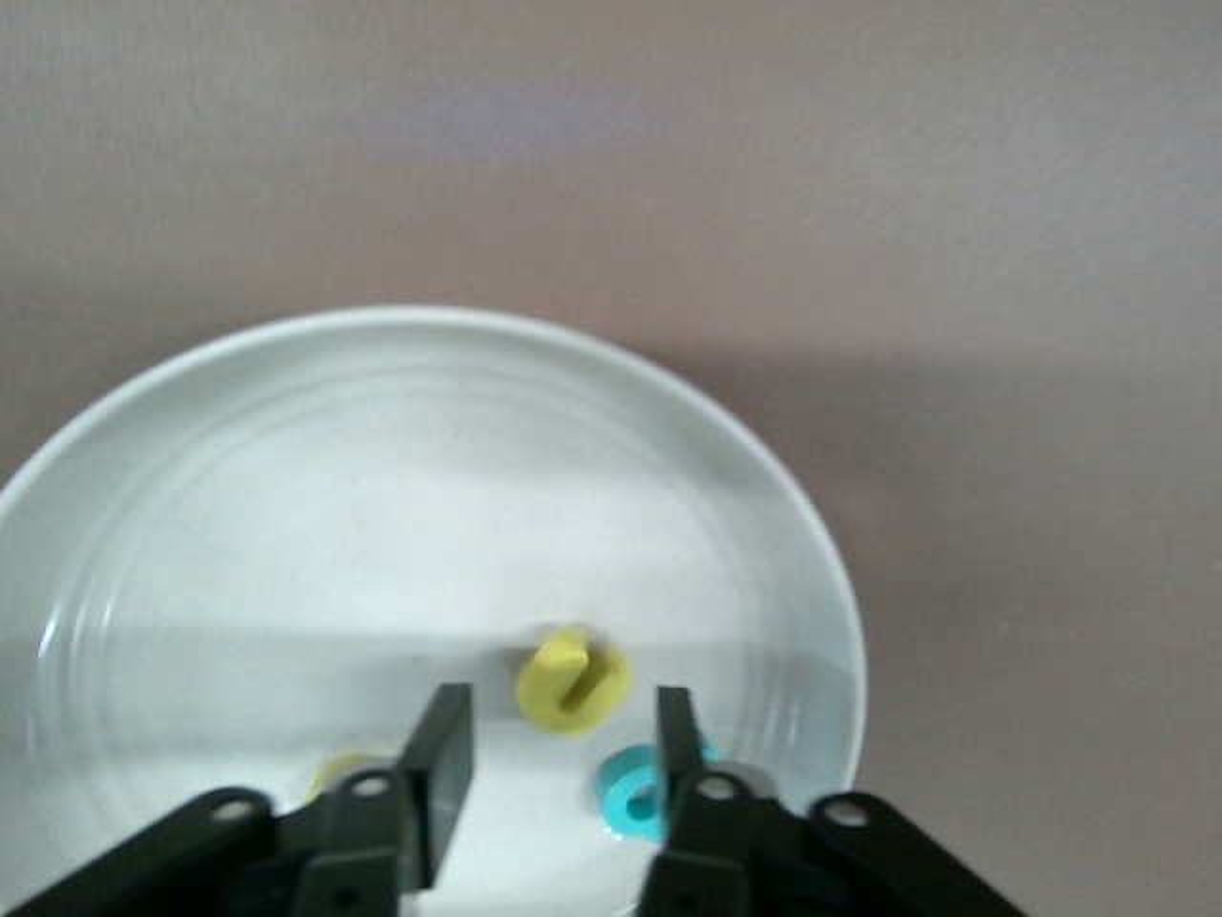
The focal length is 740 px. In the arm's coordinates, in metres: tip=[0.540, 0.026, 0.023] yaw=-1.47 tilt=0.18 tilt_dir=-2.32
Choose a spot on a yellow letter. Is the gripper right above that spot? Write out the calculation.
Yellow letter: pixel (571, 682)
Going straight down, the gripper lands at: (562, 690)
Gap right in the image ≈ 0.003 m
Gap up in the image ≈ 0.001 m
Image right, in the arm's axes = (cos(yaw), sin(yaw)) = (cos(-1.47), sin(-1.47)) = (0.101, -0.995)
Image up, in the arm's axes = (-sin(yaw), cos(yaw)) = (0.995, 0.101)
Move = gap right × image right + gap up × image up = 0.003 × (0.101, -0.995) + 0.001 × (0.995, 0.101) = (0.001, -0.003) m
New position = tip + move = (0.540, 0.026) + (0.001, -0.003) = (0.541, 0.023) m
Length of the move = √(0.001² + (-0.003)²) = 0.003 m
Lined up (within 0.02 m)? 0.003 < 0.02, so yes
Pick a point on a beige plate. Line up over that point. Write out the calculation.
Beige plate: pixel (802, 554)
Going straight down, the gripper lands at: (562, 690)
Gap right in the image ≈ 0.056 m
Gap up in the image ≈ 0.036 m
Image right, in the arm's axes = (cos(yaw), sin(yaw)) = (cos(-1.47), sin(-1.47)) = (0.101, -0.995)
Image up, in the arm's axes = (-sin(yaw), cos(yaw)) = (0.995, 0.101)
Move = gap right × image right + gap up × image up = 0.056 × (0.101, -0.995) + 0.036 × (0.995, 0.101) = (0.041, -0.052) m
New position = tip + move = (0.540, 0.026) + (0.041, -0.052) = (0.581, -0.026) m
Length of the move = √(0.041² + (-0.052)²) = 0.066 m
Lined up already (within 0.02 m)? 0.066 ≥ 0.02, so no
